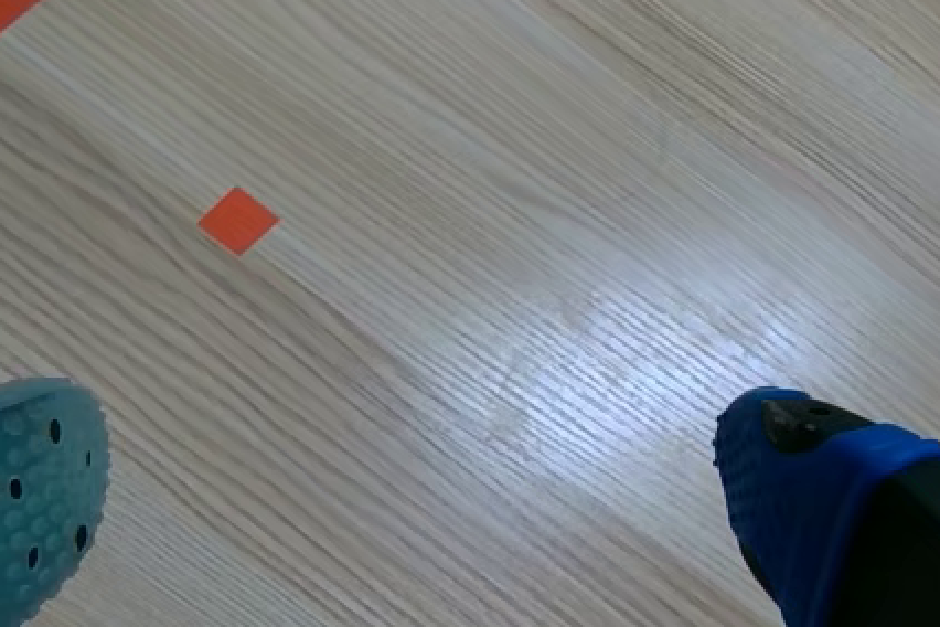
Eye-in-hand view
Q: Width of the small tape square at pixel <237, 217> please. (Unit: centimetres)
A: 2.0 centimetres
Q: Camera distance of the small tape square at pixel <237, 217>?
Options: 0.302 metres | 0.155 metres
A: 0.302 metres
